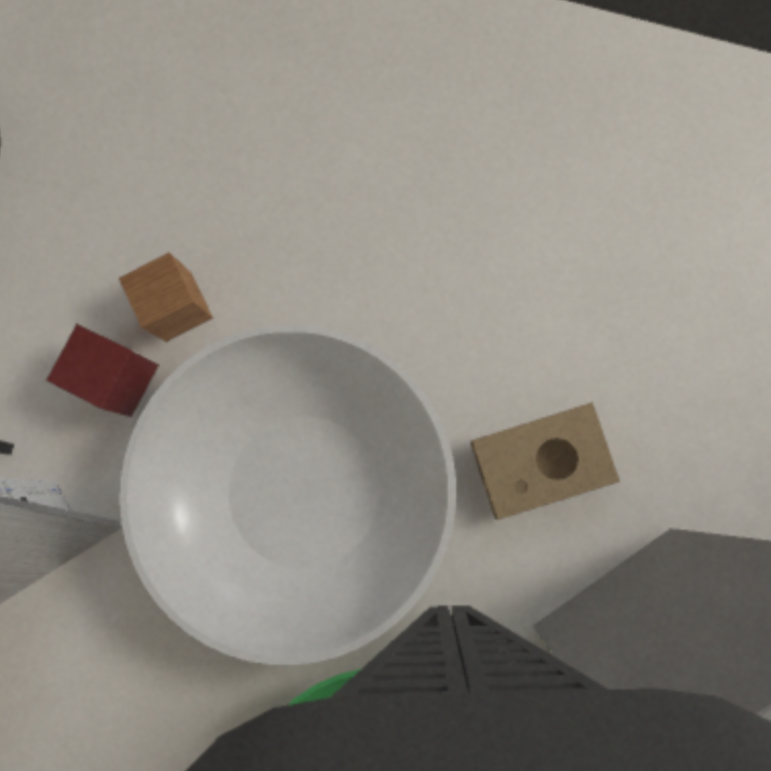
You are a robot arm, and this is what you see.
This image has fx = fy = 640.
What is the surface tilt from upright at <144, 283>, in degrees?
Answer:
90 deg
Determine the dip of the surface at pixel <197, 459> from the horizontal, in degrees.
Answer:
31 deg
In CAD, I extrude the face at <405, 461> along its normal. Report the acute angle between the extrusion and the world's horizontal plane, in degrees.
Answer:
59 deg
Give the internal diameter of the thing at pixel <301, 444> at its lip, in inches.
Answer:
7 inches
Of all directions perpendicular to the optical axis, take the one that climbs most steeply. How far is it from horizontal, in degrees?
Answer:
11 deg
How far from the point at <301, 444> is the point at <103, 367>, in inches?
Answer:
5 inches
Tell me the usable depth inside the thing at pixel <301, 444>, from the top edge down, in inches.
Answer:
2 inches
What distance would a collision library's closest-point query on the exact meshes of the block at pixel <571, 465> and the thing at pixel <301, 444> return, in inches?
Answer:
1 inch
